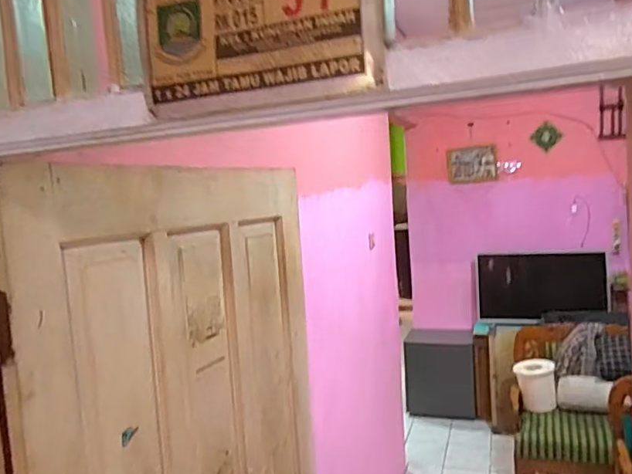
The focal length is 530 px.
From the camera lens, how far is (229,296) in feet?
3.942

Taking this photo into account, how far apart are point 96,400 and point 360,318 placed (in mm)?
1981

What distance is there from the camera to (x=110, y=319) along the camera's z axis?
0.921 meters

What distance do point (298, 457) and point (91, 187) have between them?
3.167ft

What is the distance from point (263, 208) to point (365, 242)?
1540mm

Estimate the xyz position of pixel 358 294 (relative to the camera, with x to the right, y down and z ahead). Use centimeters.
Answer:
(22.8, 30.2, 277.5)

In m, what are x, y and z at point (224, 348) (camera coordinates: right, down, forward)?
(-0.202, 0.246, 1.182)

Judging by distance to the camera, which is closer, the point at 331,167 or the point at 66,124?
the point at 66,124

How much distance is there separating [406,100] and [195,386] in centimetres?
85.3

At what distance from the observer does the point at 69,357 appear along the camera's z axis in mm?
849

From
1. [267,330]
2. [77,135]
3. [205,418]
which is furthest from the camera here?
[267,330]

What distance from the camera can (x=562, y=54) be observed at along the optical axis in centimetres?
38.7

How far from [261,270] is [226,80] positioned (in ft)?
2.850

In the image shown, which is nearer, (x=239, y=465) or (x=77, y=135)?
(x=77, y=135)

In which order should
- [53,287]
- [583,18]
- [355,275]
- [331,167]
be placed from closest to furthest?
1. [583,18]
2. [53,287]
3. [331,167]
4. [355,275]

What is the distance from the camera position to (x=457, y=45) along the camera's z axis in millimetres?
409

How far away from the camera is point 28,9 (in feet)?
1.898

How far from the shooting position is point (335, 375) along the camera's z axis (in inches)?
101.40

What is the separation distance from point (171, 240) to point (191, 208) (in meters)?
0.084

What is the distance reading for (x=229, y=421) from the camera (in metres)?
1.197

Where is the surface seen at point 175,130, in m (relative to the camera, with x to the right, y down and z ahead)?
(-0.135, -0.103, 0.512)

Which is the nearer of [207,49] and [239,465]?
[207,49]

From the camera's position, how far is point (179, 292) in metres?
1.066
